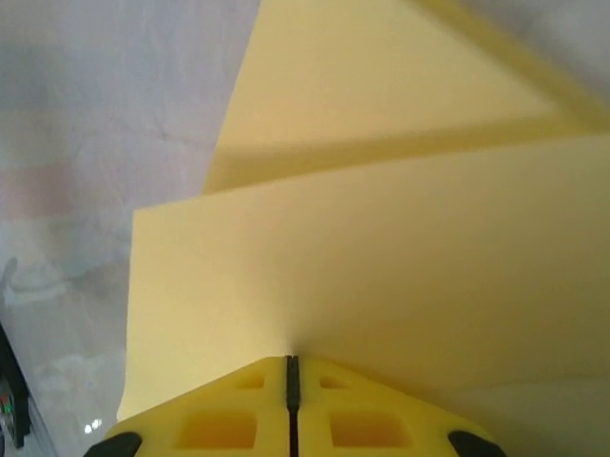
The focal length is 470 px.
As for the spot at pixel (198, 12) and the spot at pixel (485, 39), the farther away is the spot at pixel (198, 12).
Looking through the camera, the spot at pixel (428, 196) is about 63 mm away.
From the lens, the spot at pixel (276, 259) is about 85 mm away.
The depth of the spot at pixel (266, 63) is 92 mm.
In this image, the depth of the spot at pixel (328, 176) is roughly 72 mm.
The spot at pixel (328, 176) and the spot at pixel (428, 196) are 16 mm apart.
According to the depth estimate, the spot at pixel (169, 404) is 72 mm from the camera.
